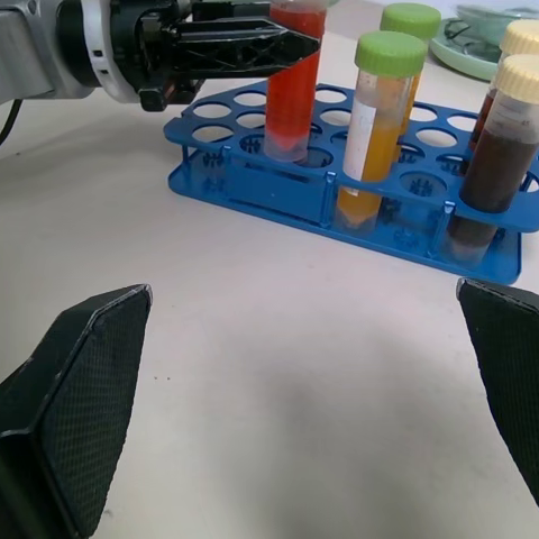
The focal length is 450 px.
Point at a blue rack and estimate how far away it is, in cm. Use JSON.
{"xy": [239, 188], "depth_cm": 28.9}
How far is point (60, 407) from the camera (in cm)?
6.1
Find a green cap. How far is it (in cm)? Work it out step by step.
Position in the image: (384, 53)
Edges: (356, 51), (425, 56)
Size in pixels = sqrt((425 - 356)^2 + (56 - 51)^2) = 69 px
True size: about 3.3 cm
Depth = focal length * true size / size in pixels = 450 * 3.3 / 69 = 21.5 cm
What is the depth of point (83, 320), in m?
0.074
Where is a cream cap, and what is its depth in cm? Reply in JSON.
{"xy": [533, 79], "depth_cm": 19.8}
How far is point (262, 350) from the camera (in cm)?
21.6
